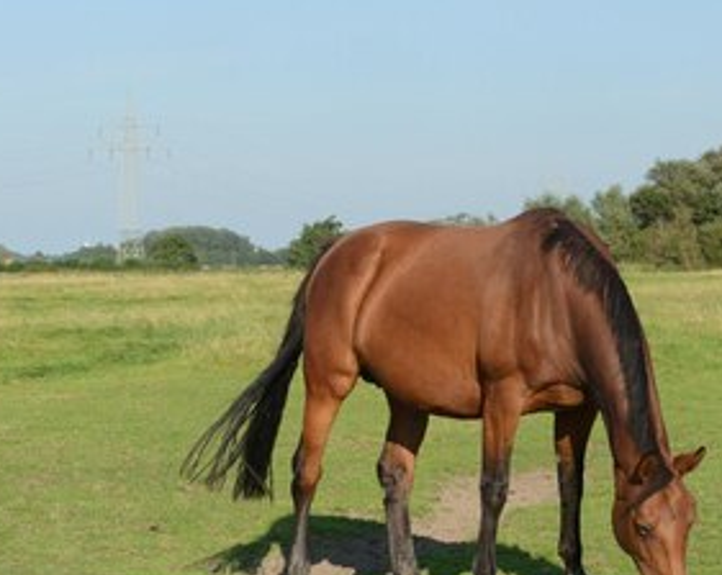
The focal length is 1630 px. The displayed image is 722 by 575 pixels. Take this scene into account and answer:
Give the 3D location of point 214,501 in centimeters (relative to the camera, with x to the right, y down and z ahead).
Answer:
(-129, 189, 1425)

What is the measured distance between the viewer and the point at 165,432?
19018mm

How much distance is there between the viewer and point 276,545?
40.1ft

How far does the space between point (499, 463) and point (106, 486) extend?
20.2 ft

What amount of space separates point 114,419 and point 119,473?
186 inches

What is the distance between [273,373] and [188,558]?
1812 millimetres

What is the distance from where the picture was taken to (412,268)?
32.9 ft

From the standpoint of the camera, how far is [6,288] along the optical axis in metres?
59.8

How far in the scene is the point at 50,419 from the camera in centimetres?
2053

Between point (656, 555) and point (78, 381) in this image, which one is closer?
point (656, 555)

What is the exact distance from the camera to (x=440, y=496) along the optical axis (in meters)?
14.8

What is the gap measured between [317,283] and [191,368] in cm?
1860

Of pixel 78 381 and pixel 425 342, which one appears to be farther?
pixel 78 381

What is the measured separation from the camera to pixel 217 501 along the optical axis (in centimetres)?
1426

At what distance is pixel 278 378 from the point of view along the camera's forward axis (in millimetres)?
10810

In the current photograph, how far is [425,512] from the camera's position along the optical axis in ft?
45.4

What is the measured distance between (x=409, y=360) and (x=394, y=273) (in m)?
0.57

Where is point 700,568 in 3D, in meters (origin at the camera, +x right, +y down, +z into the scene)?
(2.17, 1.80, 10.43)

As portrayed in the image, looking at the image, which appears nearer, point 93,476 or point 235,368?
point 93,476

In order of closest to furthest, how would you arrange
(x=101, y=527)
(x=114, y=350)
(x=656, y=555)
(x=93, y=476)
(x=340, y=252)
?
(x=656, y=555)
(x=340, y=252)
(x=101, y=527)
(x=93, y=476)
(x=114, y=350)

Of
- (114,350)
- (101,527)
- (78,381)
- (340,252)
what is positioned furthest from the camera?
(114,350)

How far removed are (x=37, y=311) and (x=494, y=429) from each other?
34932mm

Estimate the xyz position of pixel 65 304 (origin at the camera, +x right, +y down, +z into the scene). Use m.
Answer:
(-8.82, 0.50, 48.27)
